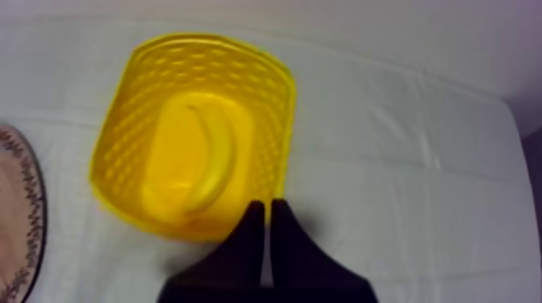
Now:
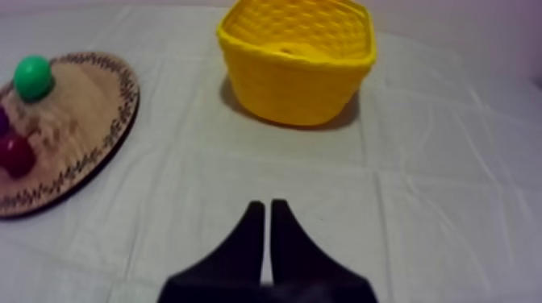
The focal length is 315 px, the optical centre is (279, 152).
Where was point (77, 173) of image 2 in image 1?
[16, 296]
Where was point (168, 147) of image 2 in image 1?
[82, 265]
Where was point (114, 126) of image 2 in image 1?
[29, 241]
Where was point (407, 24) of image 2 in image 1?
[362, 37]
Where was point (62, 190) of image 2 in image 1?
out of view
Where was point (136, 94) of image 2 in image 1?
[41, 198]
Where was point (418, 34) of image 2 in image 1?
[374, 47]
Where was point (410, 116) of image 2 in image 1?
[331, 199]
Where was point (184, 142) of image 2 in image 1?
[93, 258]
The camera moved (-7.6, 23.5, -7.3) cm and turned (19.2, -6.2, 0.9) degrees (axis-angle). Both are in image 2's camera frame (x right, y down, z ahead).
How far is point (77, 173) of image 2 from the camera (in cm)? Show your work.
Match in image 1: (16, 296)
Lens distortion: too large to triangulate
Depth ≈ 28.4 cm
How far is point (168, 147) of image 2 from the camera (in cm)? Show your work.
Match in image 1: (82, 265)
Lens distortion: too large to triangulate
Depth ≈ 33.3 cm
